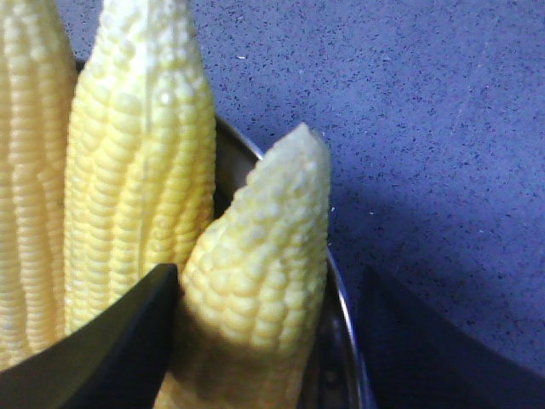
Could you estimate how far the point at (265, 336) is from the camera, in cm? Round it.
11 cm
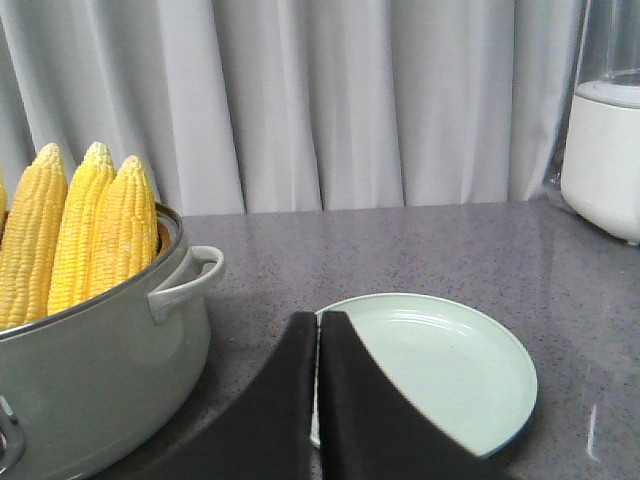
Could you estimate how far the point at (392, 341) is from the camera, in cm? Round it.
44 cm
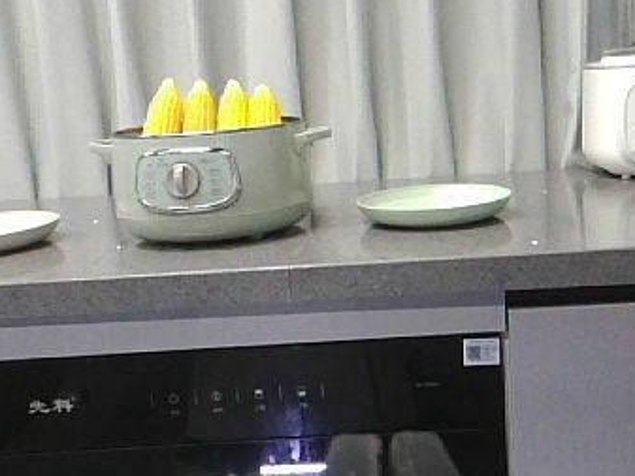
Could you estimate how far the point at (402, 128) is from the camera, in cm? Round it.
158 cm
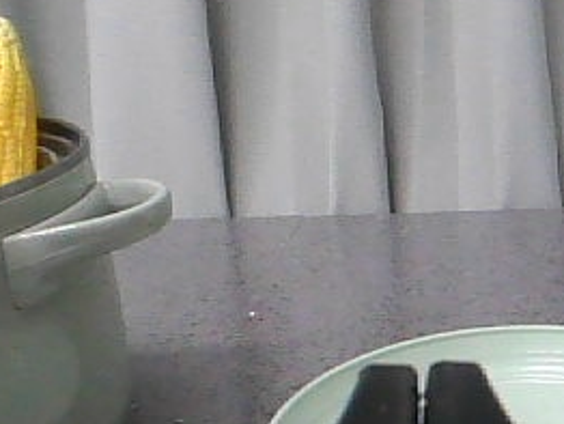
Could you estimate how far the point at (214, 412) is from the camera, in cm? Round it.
50 cm
